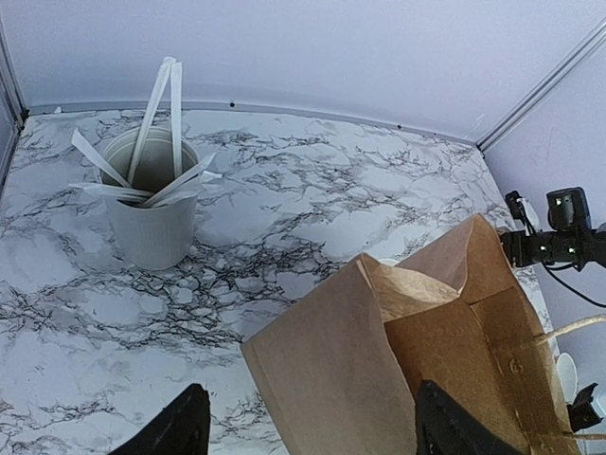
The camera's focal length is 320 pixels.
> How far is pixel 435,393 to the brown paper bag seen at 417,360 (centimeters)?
11.3 cm
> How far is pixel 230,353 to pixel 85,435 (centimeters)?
21.8 cm
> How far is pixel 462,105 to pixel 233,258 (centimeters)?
67.9 cm
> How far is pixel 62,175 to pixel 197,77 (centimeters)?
28.8 cm
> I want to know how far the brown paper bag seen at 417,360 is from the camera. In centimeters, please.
18.3 cm
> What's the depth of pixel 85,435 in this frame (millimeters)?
260 mm
